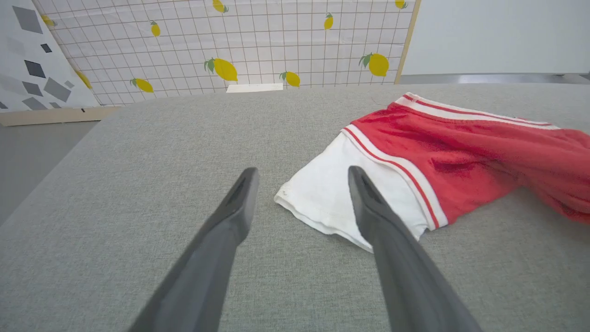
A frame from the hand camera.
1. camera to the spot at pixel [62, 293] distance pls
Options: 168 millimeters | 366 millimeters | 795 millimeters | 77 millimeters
168 millimeters
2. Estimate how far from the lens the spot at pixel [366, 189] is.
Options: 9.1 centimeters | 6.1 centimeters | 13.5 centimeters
9.1 centimeters
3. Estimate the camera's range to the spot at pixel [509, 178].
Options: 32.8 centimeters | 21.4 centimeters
21.4 centimeters
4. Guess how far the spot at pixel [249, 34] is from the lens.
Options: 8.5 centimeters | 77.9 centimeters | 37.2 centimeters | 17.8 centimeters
77.9 centimeters
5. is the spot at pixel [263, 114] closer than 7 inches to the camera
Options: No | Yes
No
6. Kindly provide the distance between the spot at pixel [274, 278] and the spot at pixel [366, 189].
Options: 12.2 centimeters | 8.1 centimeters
12.2 centimeters
